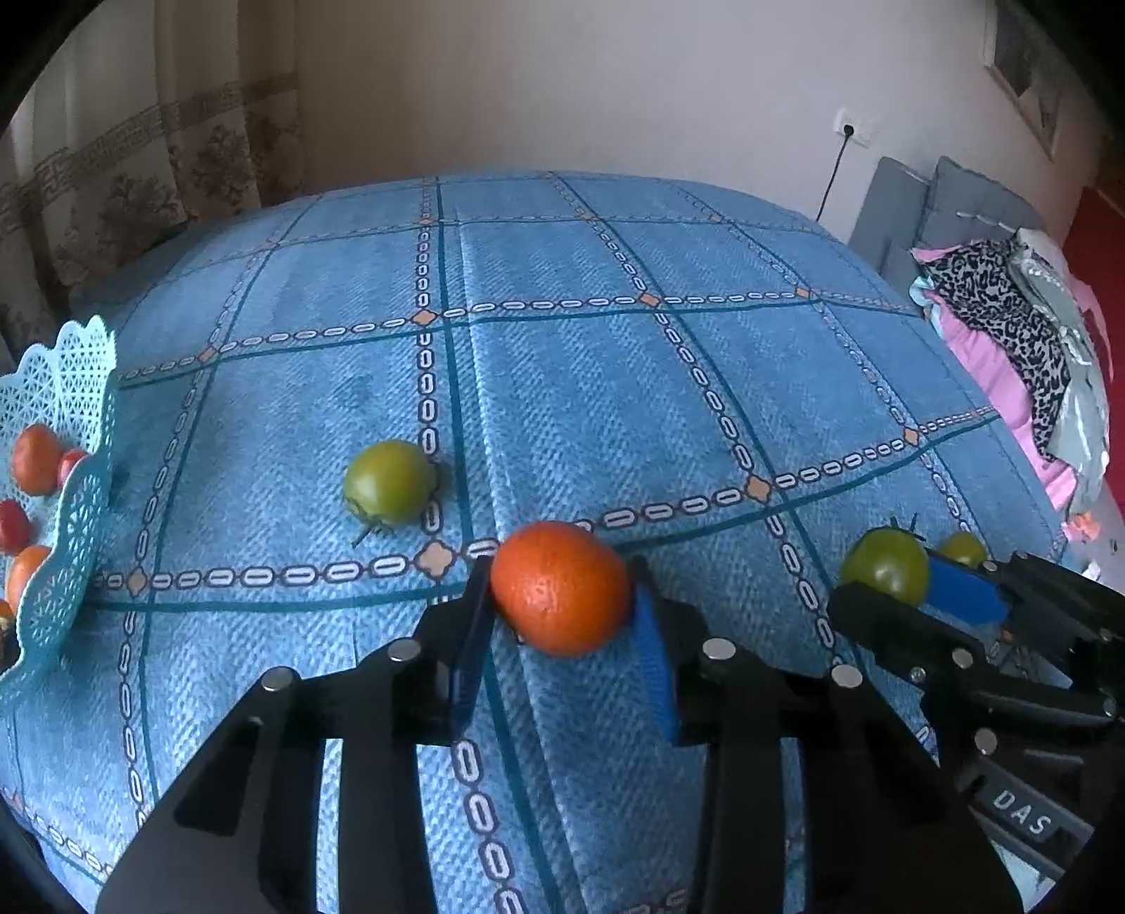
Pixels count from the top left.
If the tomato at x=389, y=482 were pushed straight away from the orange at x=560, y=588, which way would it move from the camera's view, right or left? left
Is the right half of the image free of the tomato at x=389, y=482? yes
